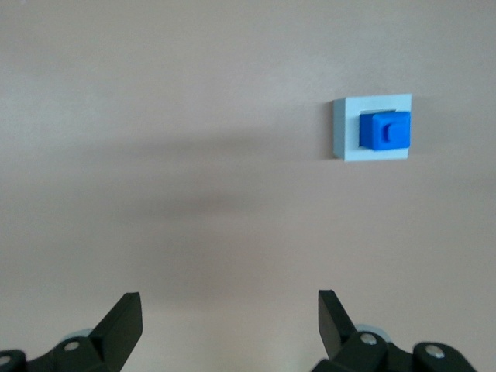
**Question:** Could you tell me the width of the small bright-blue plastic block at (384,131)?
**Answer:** 6.3 cm or so.

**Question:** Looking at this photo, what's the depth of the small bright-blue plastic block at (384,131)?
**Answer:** The camera is 37.6 cm from the small bright-blue plastic block at (384,131).

